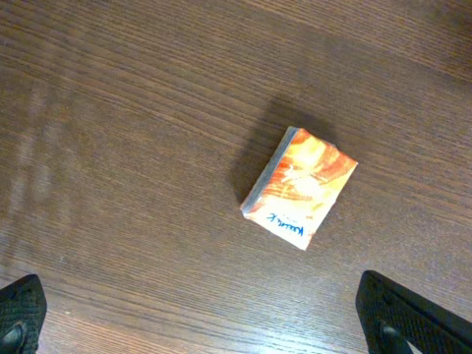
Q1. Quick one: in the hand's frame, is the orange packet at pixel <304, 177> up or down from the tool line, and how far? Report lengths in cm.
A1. 2.5 down

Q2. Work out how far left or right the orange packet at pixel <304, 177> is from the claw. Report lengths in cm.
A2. 7.0 to the right

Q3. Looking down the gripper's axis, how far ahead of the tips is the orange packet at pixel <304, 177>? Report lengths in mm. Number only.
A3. 127

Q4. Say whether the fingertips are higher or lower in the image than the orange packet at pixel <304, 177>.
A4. lower

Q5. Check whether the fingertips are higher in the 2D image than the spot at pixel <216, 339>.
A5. yes

